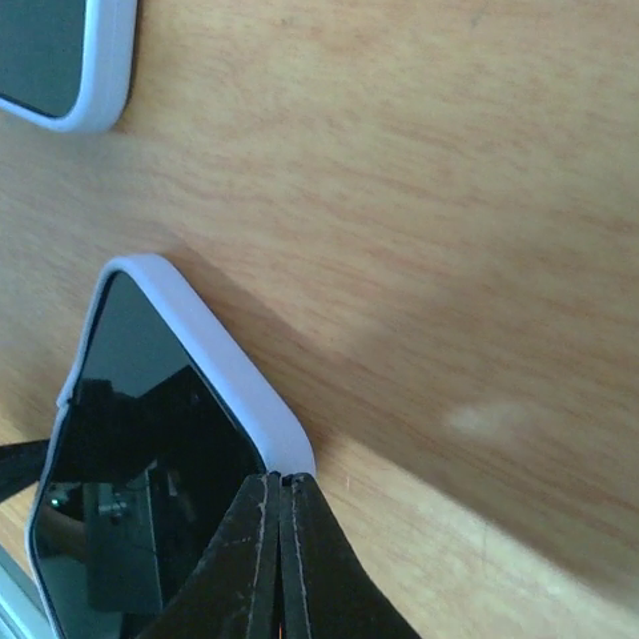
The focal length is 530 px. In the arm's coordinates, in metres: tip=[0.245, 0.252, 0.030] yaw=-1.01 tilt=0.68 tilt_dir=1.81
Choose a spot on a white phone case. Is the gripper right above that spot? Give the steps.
White phone case: pixel (214, 352)
Going straight down, the gripper lands at: (341, 453)
Offset right in the image ~ -0.024 m
Offset up in the image ~ 0.021 m
Image right, in the arm's axes = (cos(yaw), sin(yaw)) = (cos(-1.01), sin(-1.01)) = (0.532, -0.847)
Image up, in the arm's axes = (-sin(yaw), cos(yaw)) = (0.847, 0.532)
Move = offset right * image right + offset up * image up = -0.024 * (0.532, -0.847) + 0.021 * (0.847, 0.532) = (0.005, 0.032) m
Goal = tip + move = (0.245, 0.252) + (0.005, 0.032) = (0.250, 0.284) m
Distance to move = sqrt(0.005**2 + 0.032**2) = 0.032 m
Lined up (within 0.02 m)? 0.032 >= 0.02, so no
